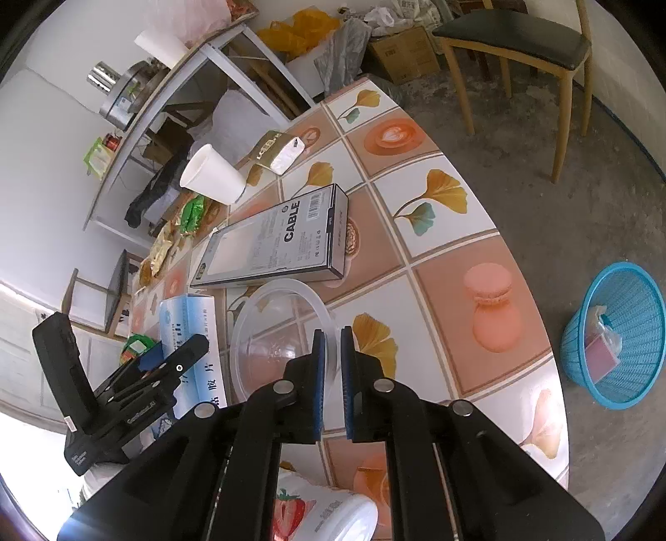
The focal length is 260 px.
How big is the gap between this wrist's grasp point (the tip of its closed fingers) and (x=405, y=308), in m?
0.065

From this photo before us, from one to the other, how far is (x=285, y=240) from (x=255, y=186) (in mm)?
174

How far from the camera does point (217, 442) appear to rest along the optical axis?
0.060 meters

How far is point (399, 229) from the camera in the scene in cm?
19.4

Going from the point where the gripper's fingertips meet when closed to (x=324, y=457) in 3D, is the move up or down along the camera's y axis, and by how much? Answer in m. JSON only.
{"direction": "down", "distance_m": 0.097}

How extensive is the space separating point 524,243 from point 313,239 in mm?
624

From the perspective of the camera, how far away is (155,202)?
43.10 inches

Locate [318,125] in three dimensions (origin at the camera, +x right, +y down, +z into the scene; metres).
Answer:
(-0.017, -0.213, 0.319)

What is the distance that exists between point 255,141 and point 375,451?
4.811ft

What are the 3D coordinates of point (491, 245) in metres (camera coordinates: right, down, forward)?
(0.118, -0.022, 0.160)

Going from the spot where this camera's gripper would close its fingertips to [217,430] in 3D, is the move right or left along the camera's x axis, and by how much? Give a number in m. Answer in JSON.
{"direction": "left", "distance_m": 0.035}

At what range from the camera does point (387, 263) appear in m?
0.189

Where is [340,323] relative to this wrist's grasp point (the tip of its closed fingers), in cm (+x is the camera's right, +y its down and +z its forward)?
(0.7, -0.1, 6.2)

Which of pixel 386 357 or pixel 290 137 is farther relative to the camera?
pixel 290 137

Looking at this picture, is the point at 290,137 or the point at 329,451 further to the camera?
the point at 290,137

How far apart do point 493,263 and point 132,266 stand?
65.84 inches

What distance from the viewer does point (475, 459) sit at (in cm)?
4.4

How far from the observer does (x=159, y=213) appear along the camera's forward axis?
1.161 meters

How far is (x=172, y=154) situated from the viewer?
4.628 feet

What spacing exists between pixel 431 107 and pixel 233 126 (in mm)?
998

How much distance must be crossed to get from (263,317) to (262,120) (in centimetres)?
136.9

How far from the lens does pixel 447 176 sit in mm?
196

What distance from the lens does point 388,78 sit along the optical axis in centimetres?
100.3

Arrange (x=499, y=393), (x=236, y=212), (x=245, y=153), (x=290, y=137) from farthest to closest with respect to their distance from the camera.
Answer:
(x=245, y=153)
(x=236, y=212)
(x=290, y=137)
(x=499, y=393)

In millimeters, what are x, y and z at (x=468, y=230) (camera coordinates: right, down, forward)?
(103, -34, 170)

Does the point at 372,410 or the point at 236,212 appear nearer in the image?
the point at 372,410

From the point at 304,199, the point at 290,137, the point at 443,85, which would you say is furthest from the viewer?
the point at 443,85
